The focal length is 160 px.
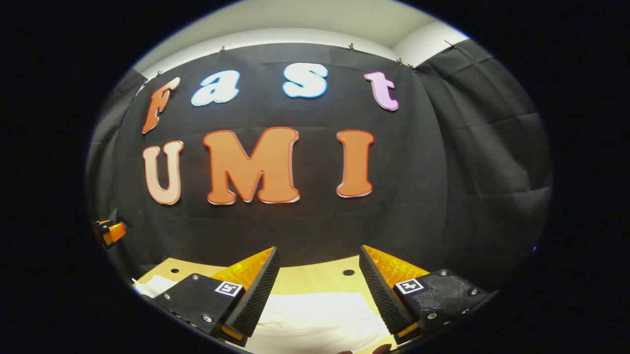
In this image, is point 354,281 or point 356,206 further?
point 356,206

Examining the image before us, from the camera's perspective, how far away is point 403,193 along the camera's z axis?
2.530ft

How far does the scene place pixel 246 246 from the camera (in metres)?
0.61

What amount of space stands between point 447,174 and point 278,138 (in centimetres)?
96.6

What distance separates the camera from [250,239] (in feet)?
2.02

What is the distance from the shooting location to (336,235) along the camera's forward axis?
72.7 cm

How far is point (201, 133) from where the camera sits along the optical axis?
21.18 inches

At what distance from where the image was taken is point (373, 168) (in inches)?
29.34

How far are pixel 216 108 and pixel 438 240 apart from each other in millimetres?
1453

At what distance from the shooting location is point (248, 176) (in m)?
0.61

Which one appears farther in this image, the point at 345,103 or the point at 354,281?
the point at 345,103

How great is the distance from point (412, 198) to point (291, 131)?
29.17 inches

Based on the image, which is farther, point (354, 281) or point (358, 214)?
point (358, 214)

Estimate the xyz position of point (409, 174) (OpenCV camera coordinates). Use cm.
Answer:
(52.2, -4.0, 77.0)

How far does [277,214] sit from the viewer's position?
0.65 metres

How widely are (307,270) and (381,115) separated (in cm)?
99.2

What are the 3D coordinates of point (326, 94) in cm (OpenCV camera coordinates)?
(4.9, -48.5, 67.1)
